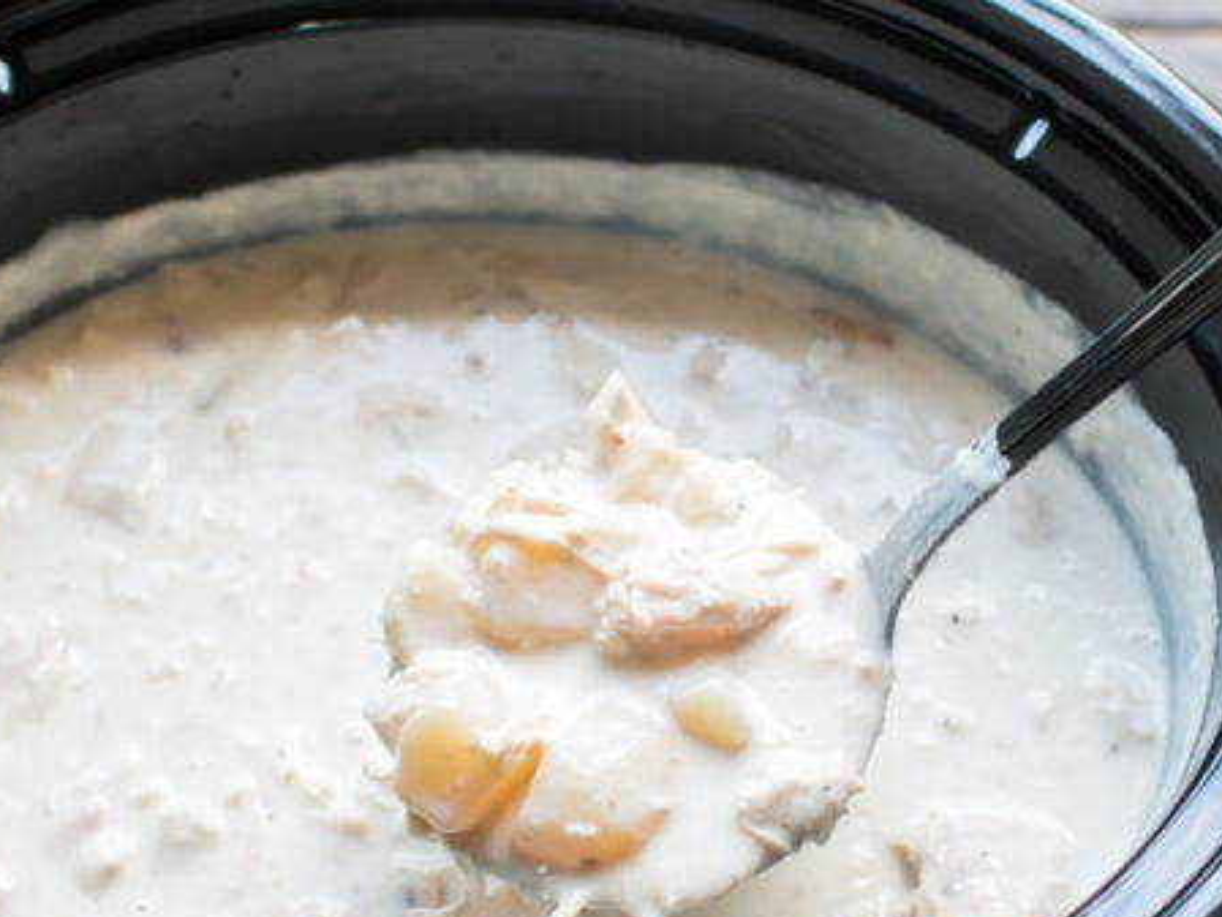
The diced potato at pixel (597, 790) less wide than 0.4 inches?
a. Yes
b. No

b

How far back from the lens is the diced potato at pixel (597, 790)?
a. 135.9 inches
b. 71.9 inches
c. 20.2 inches
d. 38.1 inches

c

I need the width of the food in ladle at pixel (632, 673).
a. 1.8 inches
b. 3.6 inches

b

